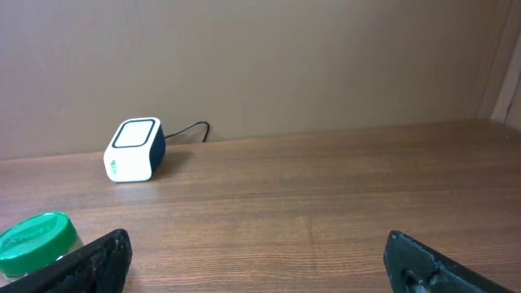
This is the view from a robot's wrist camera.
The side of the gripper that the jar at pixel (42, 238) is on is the left.
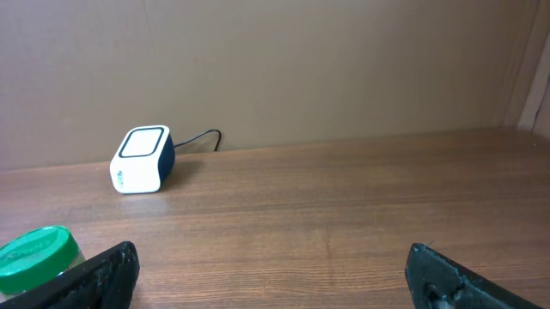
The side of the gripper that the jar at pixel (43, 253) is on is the left.
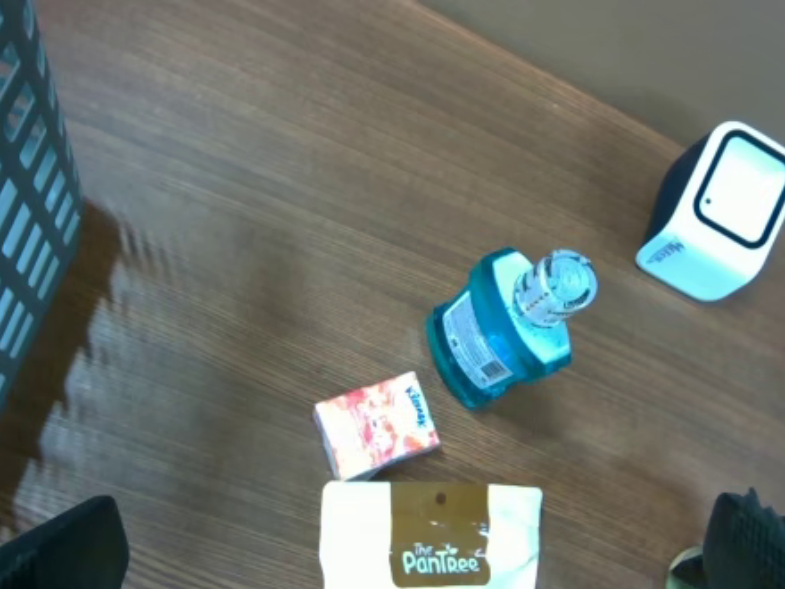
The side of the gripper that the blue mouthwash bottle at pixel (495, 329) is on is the right.
